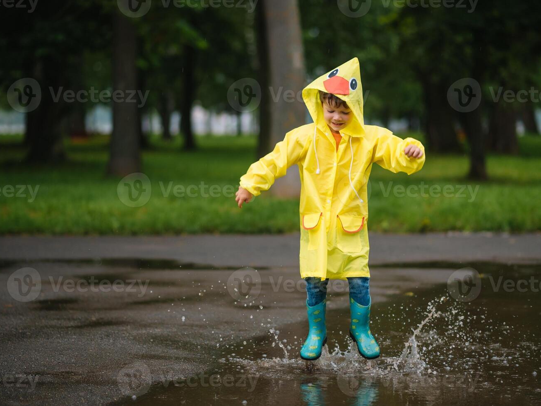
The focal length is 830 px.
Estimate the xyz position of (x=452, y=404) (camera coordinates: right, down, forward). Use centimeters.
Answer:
(90, 100, 413)

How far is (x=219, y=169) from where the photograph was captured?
78.1 feet

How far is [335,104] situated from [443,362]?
1.69m

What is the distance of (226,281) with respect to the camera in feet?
26.2

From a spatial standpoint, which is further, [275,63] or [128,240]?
[275,63]

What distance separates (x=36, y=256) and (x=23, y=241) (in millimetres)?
1328

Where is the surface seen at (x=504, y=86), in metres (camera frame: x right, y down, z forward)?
(6.04, -3.01, 21.44)

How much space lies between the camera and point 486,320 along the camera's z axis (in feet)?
20.5

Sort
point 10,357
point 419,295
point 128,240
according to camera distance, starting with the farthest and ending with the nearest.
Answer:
point 128,240
point 419,295
point 10,357

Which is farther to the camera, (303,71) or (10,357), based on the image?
(303,71)

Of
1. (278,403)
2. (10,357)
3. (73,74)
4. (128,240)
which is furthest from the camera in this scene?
(73,74)

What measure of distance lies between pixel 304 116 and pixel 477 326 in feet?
29.0

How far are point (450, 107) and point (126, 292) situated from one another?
2895 cm

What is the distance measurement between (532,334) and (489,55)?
1317 cm

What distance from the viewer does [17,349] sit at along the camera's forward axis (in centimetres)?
542

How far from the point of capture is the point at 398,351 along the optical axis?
17.2 feet

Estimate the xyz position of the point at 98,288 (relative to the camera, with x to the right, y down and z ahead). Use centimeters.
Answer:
(-159, 79, 766)

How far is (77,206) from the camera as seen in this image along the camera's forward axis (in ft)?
41.1

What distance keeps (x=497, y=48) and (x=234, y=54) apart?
68.9 feet

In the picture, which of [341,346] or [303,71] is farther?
[303,71]

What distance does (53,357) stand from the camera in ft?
17.0

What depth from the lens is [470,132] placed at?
18.6 meters

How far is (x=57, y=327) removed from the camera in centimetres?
608
